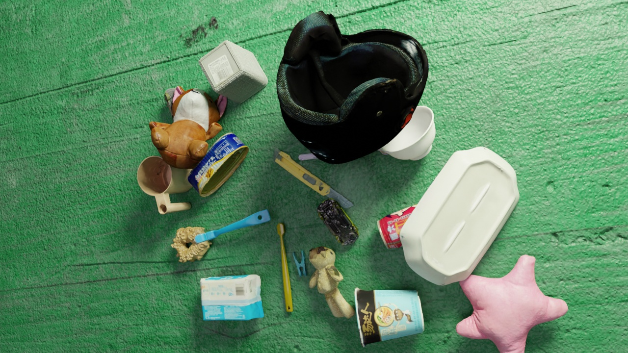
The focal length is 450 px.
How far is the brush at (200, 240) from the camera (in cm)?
97.7
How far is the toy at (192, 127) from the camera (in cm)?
93.1
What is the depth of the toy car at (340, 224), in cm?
91.8
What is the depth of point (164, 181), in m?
0.938
